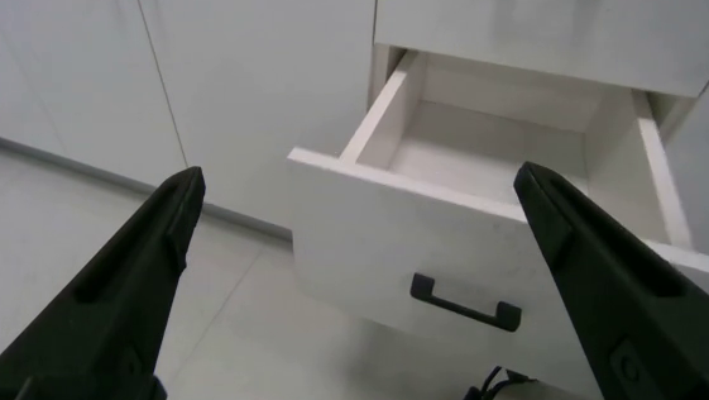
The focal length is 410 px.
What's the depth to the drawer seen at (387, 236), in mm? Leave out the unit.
388
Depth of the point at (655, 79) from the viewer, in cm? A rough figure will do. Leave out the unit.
48
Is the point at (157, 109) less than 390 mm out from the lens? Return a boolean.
false
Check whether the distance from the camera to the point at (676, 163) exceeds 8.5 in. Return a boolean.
true
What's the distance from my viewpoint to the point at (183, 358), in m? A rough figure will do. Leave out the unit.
0.76
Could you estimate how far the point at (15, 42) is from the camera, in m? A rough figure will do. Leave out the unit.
0.79
